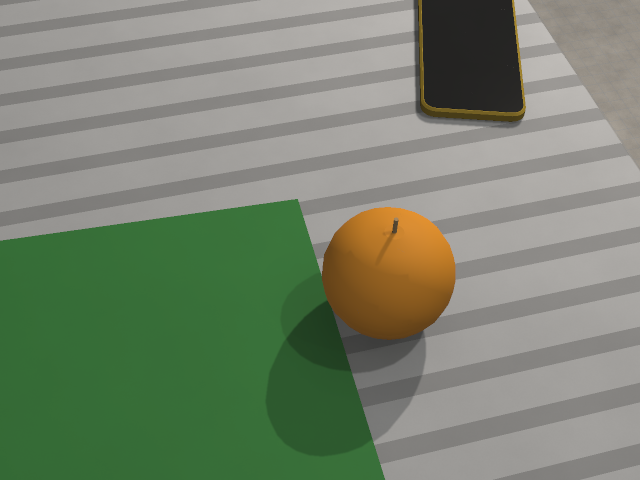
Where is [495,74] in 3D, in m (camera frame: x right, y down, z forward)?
(0.122, -0.115, 0.831)

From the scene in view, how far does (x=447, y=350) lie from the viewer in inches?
26.81

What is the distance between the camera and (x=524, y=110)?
31.89 inches

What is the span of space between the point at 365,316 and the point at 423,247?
4.8cm

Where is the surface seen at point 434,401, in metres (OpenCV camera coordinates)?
(0.063, 0.089, 0.657)

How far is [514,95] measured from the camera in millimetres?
818

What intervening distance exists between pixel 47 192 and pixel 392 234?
9.27 inches

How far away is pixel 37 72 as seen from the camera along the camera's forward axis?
822mm

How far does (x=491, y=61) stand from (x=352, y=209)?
17.2 centimetres

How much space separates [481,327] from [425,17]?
277mm

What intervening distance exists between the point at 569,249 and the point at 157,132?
0.908 ft

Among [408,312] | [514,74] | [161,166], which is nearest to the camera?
[408,312]

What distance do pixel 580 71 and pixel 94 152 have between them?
48.09 inches

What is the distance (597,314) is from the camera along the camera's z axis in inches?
27.71

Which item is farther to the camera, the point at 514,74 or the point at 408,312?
the point at 514,74

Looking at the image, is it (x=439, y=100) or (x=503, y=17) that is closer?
(x=439, y=100)

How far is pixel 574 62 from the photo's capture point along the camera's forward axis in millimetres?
1859

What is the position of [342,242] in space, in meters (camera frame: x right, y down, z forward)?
(0.012, 0.001, 0.651)

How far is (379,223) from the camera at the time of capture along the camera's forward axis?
2.130 ft

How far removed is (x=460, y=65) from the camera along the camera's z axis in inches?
32.91

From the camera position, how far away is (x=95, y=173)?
0.76 meters

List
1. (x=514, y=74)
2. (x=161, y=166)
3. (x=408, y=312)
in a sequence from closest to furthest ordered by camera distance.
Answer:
(x=408, y=312)
(x=161, y=166)
(x=514, y=74)

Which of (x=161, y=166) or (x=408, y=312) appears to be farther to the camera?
(x=161, y=166)
